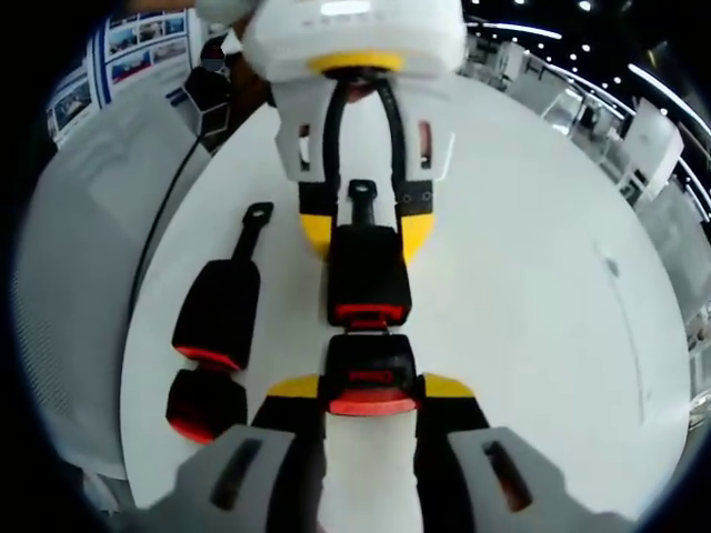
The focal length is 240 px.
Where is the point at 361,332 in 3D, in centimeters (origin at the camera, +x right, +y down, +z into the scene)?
(-0.1, 3.6, 13.7)

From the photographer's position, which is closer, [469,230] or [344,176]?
[469,230]

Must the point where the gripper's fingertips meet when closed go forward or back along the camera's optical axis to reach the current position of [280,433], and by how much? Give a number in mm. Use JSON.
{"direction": "back", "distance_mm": 68}

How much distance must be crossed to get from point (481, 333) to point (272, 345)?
0.150 m

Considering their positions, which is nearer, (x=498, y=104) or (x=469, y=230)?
(x=469, y=230)

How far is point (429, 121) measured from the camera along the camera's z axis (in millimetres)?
97

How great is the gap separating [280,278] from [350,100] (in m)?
0.136

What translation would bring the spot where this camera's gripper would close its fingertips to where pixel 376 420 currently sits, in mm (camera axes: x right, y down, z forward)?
(4, 29, -2)

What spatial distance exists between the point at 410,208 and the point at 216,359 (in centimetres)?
14.6

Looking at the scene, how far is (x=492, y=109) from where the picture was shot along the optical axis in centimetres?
55.3

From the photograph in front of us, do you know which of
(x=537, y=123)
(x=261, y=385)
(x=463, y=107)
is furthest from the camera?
(x=537, y=123)

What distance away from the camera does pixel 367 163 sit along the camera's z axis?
26.5 cm

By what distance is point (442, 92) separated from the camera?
83mm

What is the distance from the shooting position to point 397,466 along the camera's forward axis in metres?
0.106

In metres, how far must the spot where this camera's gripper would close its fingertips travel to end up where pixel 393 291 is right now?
0.054

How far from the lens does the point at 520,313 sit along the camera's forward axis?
166mm

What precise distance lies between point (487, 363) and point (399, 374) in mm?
80

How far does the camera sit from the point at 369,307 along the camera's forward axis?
5.17 inches

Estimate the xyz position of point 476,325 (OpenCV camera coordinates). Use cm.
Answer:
(8.5, 4.0, 16.0)

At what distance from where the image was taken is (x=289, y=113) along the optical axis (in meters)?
0.094

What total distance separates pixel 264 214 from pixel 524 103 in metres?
1.648

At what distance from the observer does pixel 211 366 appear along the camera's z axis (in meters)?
0.116

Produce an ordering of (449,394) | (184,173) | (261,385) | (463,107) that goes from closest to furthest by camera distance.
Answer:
(449,394)
(261,385)
(184,173)
(463,107)

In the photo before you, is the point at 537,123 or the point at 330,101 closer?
the point at 330,101

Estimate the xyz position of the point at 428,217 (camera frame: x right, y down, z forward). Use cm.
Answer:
(4.0, -3.4, 13.9)

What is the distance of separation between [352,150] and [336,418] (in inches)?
11.66

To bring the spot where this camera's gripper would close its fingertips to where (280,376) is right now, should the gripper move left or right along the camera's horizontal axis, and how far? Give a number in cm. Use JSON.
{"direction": "left", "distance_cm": 5.7}
